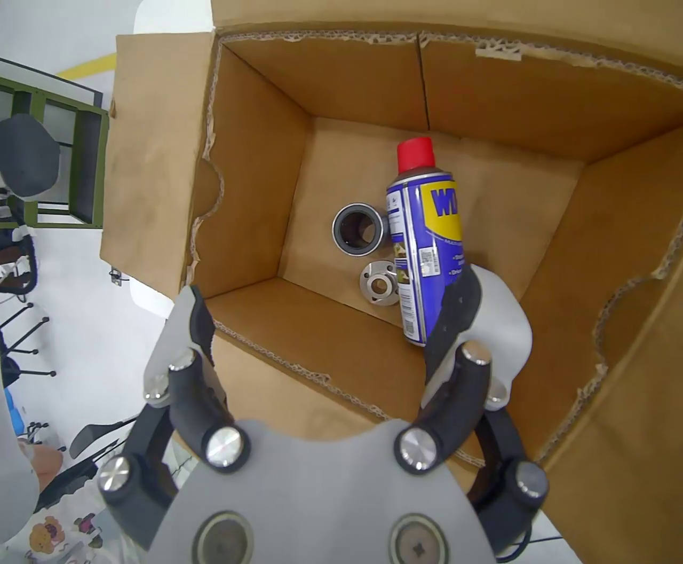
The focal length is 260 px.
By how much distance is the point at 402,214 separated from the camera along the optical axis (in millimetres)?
233

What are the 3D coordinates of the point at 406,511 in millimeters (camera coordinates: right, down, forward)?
(15, 48, 47)

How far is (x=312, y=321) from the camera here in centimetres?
28.2

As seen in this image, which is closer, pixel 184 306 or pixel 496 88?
pixel 184 306

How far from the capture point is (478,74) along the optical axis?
14.2 cm

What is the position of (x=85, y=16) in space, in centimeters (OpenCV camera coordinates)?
(-162.9, -168.1, 143.1)

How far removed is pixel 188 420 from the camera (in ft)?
0.22

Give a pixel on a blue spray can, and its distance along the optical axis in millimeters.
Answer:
(427, 241), 225 millimeters

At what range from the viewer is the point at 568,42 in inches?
3.99

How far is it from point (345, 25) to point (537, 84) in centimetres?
11.6

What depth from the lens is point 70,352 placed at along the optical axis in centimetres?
200.5

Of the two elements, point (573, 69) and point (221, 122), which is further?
point (221, 122)

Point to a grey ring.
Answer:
(359,229)

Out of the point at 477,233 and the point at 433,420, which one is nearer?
the point at 433,420

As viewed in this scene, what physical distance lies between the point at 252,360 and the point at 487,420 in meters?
0.18

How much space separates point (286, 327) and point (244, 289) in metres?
0.09

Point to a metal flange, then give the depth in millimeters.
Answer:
(379, 283), 310 millimeters

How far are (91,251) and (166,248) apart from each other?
6.977 feet

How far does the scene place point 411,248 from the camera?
0.23 metres

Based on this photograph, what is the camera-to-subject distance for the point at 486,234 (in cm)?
26.1
